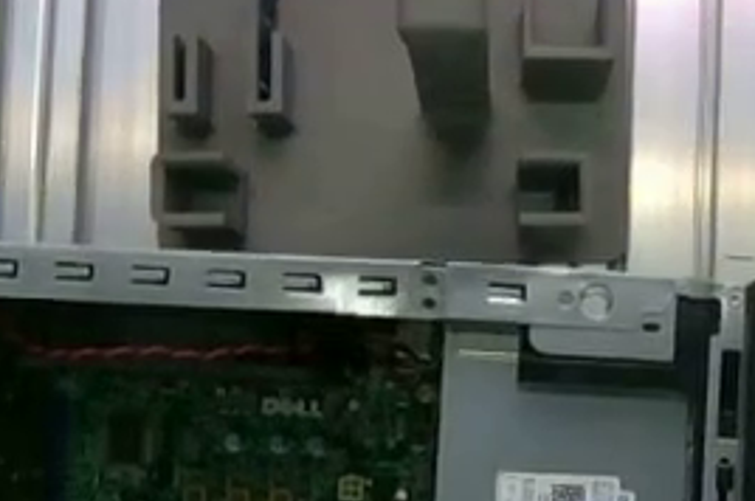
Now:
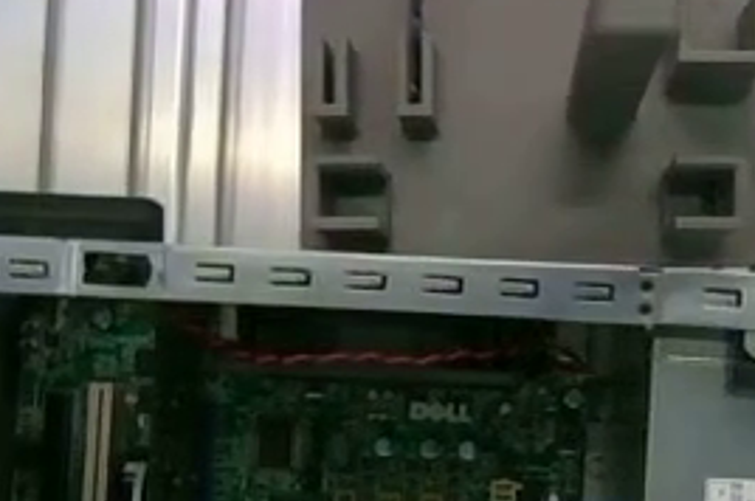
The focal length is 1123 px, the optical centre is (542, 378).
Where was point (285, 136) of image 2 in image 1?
[145, 132]
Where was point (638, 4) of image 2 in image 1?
[436, 0]
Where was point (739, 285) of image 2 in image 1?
[524, 280]
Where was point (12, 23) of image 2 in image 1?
out of view
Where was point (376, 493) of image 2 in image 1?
[226, 489]
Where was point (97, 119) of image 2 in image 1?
out of view
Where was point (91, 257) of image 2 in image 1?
out of view
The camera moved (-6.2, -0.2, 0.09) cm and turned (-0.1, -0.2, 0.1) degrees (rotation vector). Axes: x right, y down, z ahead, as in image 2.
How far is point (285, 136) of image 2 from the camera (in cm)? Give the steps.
In image 1: (145, 132)
Lens distortion: small
With the camera's turn undone = (145, 132) rotated by (0.1, 0.2, -0.1) degrees = (149, 131)
Parallax in x = 149 − 285 = -136 px
Pixels from centre = 149 − 542 = -393 px
Depth = (focal length × move right − pixels from centre × move ahead) ÷ parallax = (1123 × (-6.2) − (-393) × 0.09) ÷ (-136) = (-6962.6 − (-35.37)) ÷ (-136) = -6927.23 ÷ (-136) = 50.9 cm
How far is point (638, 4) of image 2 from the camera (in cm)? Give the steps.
In image 1: (436, 0)
Lens distortion: small
With the camera's turn undone = (436, 0) rotated by (0.1, 0.2, -0.1) degrees = (439, -2)
Parallax in x = 439 − 638 = -199 px
Pixels from centre = 439 − 542 = -103 px
Depth = (focal length × move right − pixels from centre × move ahead) ÷ parallax = (1123 × (-6.2) − (-103) × 0.09) ÷ (-199) = (-6962.6 − (-9.27)) ÷ (-199) = -6953.33 ÷ (-199) = 34.9 cm
